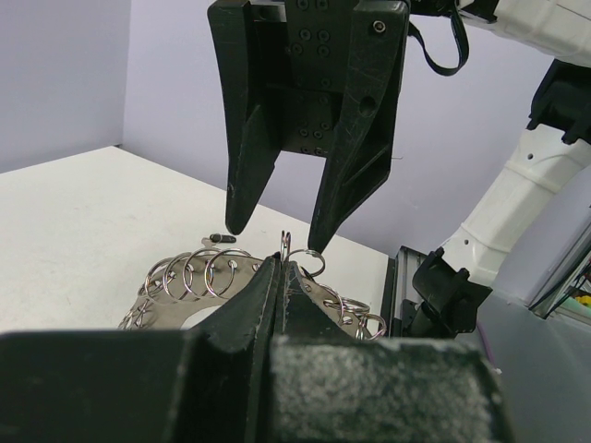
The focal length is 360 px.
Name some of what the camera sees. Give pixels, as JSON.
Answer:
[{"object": "keyring", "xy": [190, 277]}]

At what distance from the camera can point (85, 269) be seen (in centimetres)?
49.2

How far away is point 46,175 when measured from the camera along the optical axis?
2.183 feet

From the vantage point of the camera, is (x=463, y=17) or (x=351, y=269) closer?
(x=463, y=17)

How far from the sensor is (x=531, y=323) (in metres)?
0.695

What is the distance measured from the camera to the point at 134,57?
0.828 m

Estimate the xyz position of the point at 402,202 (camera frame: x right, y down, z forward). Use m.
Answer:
(0.230, -0.049, 0.771)

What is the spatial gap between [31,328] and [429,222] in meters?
0.699

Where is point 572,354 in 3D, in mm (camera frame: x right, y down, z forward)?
(498, 231, 641)

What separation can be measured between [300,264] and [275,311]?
0.559 metres

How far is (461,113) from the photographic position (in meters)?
0.675

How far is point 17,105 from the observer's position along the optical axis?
0.626 m

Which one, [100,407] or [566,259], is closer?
[100,407]

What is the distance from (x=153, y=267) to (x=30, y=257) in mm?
161

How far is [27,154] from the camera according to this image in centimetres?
67.7

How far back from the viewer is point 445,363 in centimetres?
3.2

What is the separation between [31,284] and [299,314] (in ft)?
1.587

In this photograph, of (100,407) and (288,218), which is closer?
(100,407)
